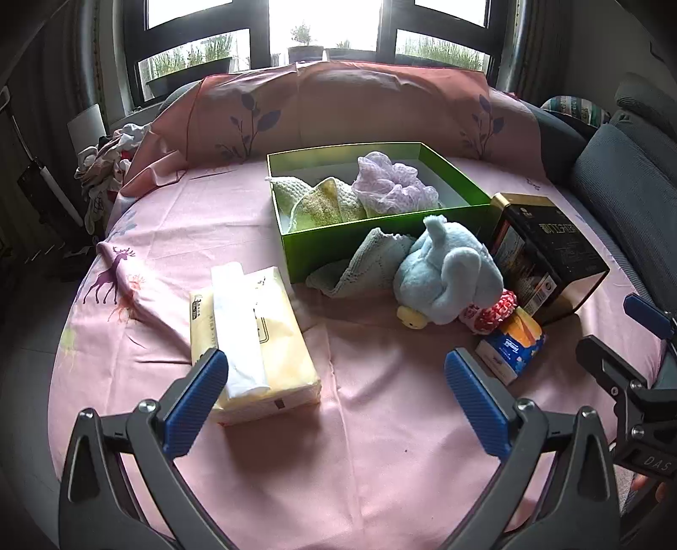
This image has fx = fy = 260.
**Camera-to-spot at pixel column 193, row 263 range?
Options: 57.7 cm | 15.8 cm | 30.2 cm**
30.2 cm

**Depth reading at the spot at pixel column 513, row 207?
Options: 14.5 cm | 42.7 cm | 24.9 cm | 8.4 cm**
24.9 cm

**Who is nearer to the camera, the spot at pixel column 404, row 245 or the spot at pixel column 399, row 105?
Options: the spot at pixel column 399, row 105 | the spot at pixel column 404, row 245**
the spot at pixel column 404, row 245

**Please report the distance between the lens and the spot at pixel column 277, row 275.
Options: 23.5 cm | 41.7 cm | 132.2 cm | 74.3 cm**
23.5 cm

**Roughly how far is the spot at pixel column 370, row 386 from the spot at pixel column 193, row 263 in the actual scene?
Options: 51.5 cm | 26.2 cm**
26.2 cm

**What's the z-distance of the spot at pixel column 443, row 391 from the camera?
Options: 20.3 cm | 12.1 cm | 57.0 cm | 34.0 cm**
20.3 cm

